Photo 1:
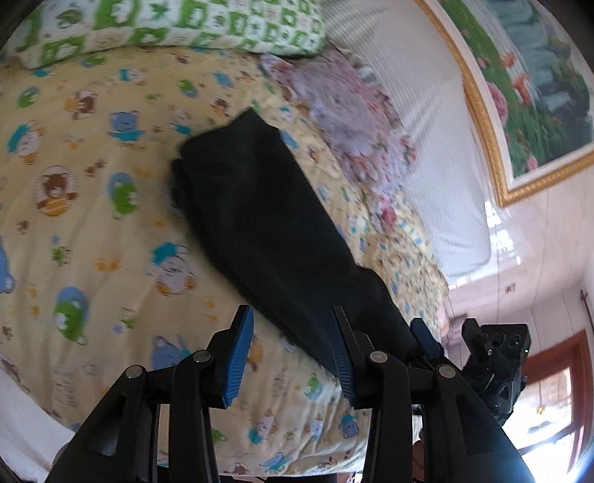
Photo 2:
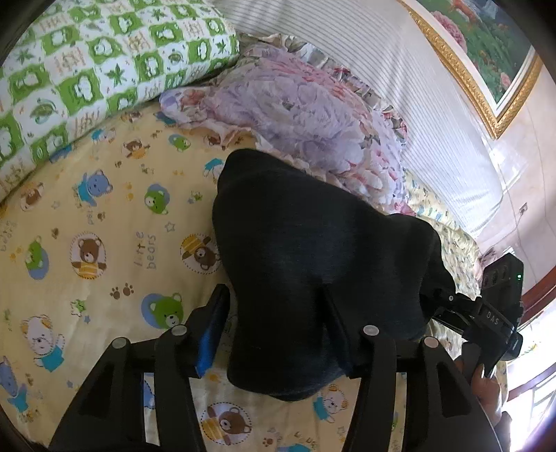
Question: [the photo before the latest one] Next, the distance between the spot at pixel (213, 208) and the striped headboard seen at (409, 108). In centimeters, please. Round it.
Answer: 63cm

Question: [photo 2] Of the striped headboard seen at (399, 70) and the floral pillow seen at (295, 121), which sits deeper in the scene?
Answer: the striped headboard

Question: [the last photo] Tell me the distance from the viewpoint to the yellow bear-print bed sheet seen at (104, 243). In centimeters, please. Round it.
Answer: 11cm

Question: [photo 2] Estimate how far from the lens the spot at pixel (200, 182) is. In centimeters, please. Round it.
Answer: 19cm

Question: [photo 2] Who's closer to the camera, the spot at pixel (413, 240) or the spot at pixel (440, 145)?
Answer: the spot at pixel (413, 240)

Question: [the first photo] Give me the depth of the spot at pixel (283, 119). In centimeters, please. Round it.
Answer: 33cm

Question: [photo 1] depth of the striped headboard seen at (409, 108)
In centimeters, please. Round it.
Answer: 52cm

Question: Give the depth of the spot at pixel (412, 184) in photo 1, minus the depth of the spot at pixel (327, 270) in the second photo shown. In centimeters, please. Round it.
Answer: 57cm

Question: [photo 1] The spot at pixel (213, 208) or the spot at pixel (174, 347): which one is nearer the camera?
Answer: the spot at pixel (174, 347)

